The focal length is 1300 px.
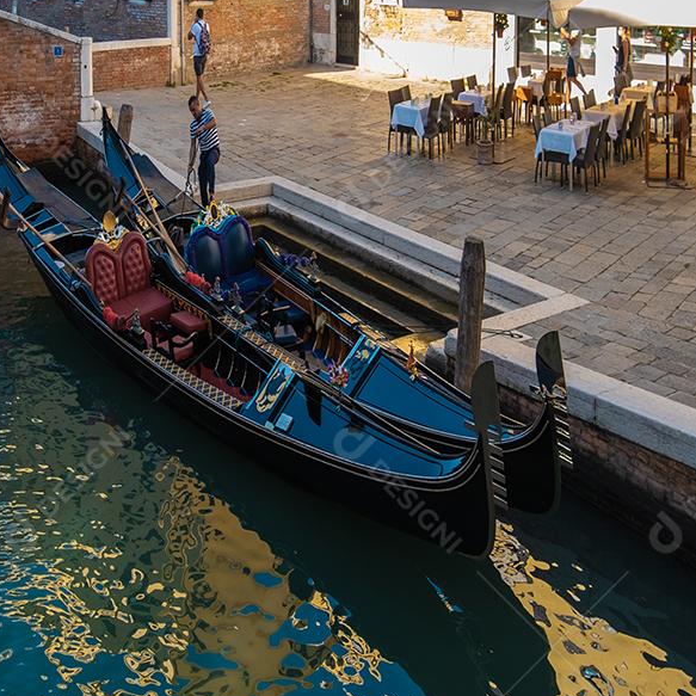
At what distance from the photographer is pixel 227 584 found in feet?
23.5

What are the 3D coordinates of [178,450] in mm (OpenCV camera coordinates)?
(-1159, 702, 8813)

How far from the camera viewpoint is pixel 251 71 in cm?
2132

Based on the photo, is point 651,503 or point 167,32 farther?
point 167,32

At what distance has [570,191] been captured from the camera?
12.5m

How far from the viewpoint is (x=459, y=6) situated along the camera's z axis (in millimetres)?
13541

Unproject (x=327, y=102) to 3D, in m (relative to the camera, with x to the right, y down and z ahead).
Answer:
(-0.29, -3.47, 18.29)

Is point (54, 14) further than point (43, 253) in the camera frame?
Yes

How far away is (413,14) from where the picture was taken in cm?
2021

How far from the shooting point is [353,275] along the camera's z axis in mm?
11008

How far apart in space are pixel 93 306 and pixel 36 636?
3.75 meters

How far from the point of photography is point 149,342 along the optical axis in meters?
9.18

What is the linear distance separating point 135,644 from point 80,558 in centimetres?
95

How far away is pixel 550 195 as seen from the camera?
1237 centimetres

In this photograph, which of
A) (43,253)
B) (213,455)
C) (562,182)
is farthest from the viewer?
(562,182)

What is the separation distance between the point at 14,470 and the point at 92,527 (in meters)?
0.96

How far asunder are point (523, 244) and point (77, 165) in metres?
8.35

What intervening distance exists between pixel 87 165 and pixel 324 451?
407 inches

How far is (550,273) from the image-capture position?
32.3 feet

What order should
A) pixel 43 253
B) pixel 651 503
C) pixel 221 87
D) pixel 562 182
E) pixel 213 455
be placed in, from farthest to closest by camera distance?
pixel 221 87
pixel 562 182
pixel 43 253
pixel 213 455
pixel 651 503

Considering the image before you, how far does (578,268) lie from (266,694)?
4.91 meters

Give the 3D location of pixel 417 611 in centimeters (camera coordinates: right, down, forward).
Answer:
(36, 140, 699)

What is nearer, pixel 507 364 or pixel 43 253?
pixel 507 364
